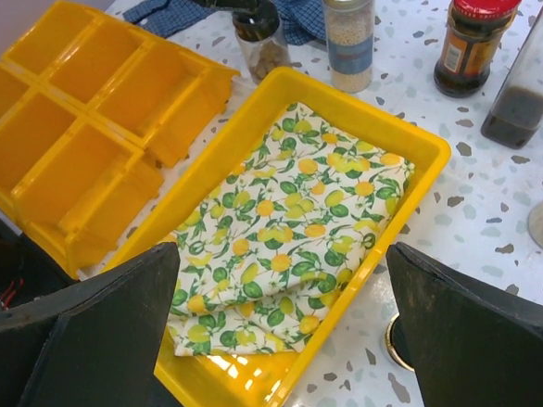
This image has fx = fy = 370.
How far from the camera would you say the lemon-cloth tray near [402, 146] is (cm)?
41.8
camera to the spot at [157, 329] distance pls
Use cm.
12.9
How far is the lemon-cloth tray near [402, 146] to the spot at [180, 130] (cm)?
28.7
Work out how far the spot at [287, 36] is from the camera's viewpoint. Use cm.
56.3
